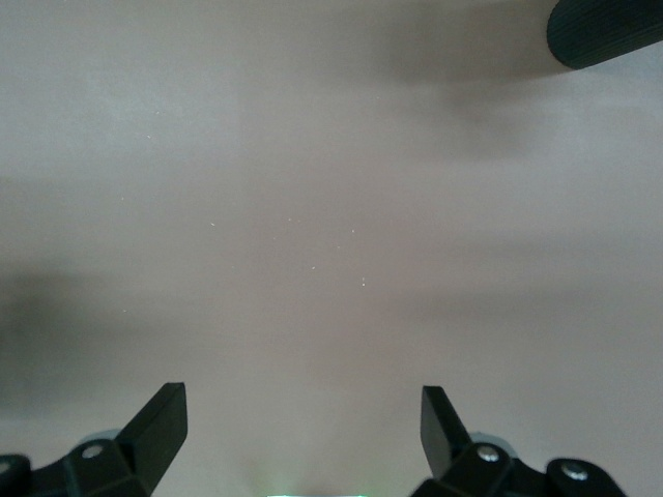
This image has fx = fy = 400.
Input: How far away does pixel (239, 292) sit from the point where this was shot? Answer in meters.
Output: Approximately 0.596 meters.
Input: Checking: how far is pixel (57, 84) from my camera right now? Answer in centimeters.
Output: About 52.8 centimeters.
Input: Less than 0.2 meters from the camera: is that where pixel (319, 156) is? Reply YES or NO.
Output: NO.
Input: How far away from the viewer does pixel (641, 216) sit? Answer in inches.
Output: It's about 22.3 inches away.
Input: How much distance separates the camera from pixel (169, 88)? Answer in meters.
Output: Estimated at 0.529 meters.
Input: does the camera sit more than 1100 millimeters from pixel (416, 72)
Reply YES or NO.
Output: NO.
